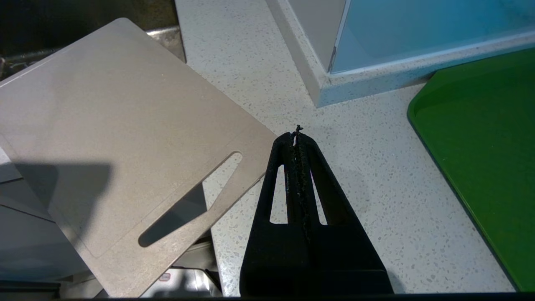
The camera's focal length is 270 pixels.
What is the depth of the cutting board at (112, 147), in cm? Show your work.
True span ≈ 24.8 cm
Edges: (48, 210), (192, 70)
Span in the image = √((192 - 48)² + (210 - 70)²) = 201 px
Distance = focal length × true span / span in the image = 270 × 24.8 / 201 = 33.3 cm
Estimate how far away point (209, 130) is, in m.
0.348
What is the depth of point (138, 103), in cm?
36.8
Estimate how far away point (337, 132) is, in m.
0.350
